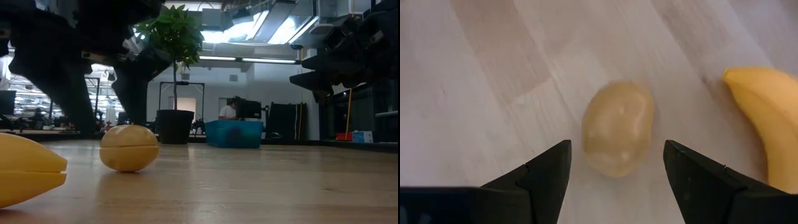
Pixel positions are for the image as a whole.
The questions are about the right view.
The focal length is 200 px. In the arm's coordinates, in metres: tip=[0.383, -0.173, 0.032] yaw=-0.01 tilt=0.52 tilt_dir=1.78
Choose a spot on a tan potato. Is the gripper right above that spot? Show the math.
Tan potato: pixel (617, 127)
Where the gripper would land: (619, 149)
Error right in the picture ~ 0.000 m
Error up in the picture ~ 0.011 m
Picture right, in the arm's axes = (cos(yaw), sin(yaw)) = (cos(-0.01), sin(-0.01)) = (1.000, -0.010)
Picture up, in the arm's axes = (-sin(yaw), cos(yaw)) = (0.010, 1.000)
Move = error right * picture right + error up * picture up = 0.000 * (1.000, -0.010) + 0.011 * (0.010, 1.000) = (0.000, 0.011) m
Goal = tip + move = (0.383, -0.173) + (0.000, 0.011) = (0.383, -0.162) m
Length of the move = sqrt(0.000**2 + 0.011**2) = 0.011 m
Lined up (within 0.02 m)? 0.011 < 0.02, so yes
